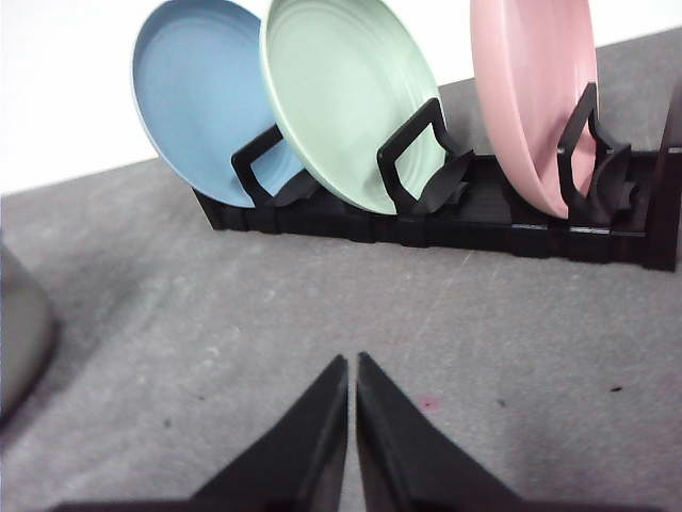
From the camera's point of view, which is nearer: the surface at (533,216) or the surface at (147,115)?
surface at (533,216)
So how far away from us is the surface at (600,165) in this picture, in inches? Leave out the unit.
13.3
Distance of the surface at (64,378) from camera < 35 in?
Yes
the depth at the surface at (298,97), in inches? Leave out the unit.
13.9
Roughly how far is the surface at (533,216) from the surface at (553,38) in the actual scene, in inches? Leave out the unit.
5.5
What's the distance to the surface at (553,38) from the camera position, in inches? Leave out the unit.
14.0
